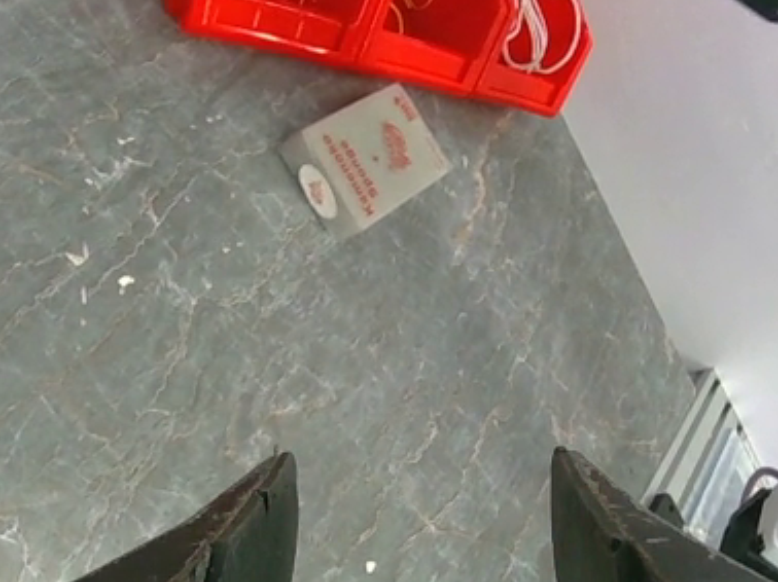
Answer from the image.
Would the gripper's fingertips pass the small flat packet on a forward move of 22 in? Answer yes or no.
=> yes
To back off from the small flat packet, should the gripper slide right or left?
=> right
